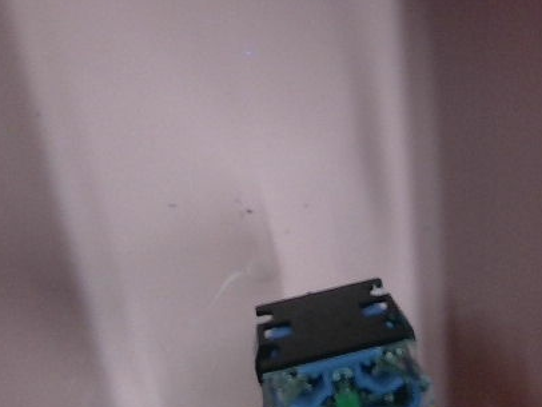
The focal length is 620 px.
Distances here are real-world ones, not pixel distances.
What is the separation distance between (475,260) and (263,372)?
92mm

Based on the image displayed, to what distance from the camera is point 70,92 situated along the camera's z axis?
16.6 centimetres

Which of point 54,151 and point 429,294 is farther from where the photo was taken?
point 429,294

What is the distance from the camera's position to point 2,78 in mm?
163

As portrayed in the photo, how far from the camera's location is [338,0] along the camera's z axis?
161 mm

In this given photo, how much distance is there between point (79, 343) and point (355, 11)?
125 mm

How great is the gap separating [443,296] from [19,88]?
13.6cm

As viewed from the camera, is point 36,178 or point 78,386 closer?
point 36,178

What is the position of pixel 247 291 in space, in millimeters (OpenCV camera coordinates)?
(-7, 27, 187)

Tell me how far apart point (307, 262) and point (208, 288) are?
31mm

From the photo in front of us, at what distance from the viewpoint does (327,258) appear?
18.5 centimetres

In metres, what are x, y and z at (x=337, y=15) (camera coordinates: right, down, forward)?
(0.017, -0.049, 0.163)

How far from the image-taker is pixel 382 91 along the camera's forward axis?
16.9 centimetres

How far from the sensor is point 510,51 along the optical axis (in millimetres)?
168

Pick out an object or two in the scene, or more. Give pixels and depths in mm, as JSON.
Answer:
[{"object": "contact block", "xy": [339, 388], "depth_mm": 126}]

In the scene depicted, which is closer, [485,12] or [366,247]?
[485,12]

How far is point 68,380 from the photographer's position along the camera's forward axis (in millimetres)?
194

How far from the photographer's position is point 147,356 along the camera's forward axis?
0.193 metres
